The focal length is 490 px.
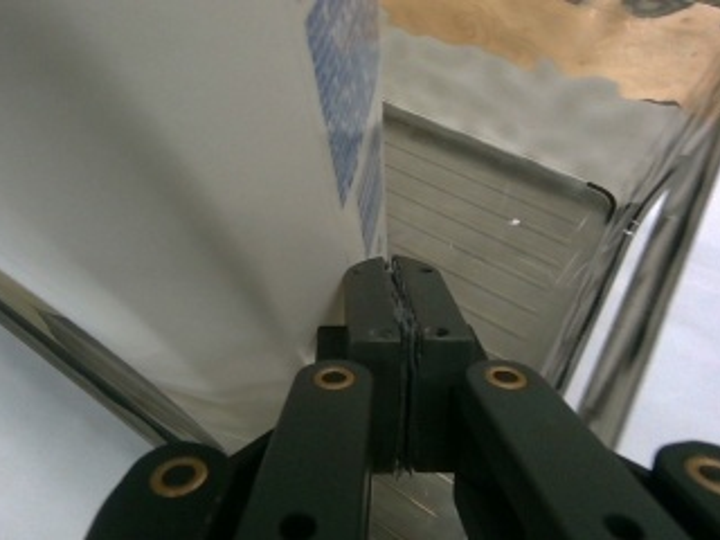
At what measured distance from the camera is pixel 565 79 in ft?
0.526

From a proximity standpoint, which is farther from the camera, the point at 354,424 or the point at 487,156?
the point at 487,156

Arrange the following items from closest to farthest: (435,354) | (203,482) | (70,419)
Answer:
(203,482)
(435,354)
(70,419)

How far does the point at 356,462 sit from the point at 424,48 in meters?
0.164

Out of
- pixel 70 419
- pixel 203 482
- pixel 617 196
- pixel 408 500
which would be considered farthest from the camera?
pixel 617 196

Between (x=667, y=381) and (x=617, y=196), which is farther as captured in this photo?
(x=617, y=196)

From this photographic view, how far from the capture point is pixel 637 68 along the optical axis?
0.480 feet

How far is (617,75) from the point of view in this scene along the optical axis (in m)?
0.151

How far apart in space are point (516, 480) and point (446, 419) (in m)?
0.024

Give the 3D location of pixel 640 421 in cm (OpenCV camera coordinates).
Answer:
(8.3, 4.5, 14.8)

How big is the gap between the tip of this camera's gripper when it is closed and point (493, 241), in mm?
80

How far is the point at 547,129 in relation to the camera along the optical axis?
0.178 metres

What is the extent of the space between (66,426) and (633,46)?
209 millimetres

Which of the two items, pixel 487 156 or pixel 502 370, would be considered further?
pixel 487 156

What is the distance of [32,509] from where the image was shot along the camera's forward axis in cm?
14.3

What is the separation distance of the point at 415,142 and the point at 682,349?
0.119m

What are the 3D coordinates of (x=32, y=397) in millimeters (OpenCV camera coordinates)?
(-109, 42, 159)

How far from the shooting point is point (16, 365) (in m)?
0.164

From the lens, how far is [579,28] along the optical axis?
0.481ft

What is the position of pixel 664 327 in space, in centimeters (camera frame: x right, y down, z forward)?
(9.9, 1.9, 16.1)

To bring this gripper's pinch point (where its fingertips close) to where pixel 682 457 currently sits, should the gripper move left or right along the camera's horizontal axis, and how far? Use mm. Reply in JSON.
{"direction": "right", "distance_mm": 32}

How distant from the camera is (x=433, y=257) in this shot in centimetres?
17.6

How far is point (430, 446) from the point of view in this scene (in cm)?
7.9

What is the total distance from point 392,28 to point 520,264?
98 mm

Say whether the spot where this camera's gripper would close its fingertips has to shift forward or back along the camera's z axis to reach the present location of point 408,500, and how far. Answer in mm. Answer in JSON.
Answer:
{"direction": "forward", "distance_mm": 20}

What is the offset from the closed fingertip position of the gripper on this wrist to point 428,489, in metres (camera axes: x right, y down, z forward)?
(0.013, 0.053, 0.020)

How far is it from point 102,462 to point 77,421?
1.7cm
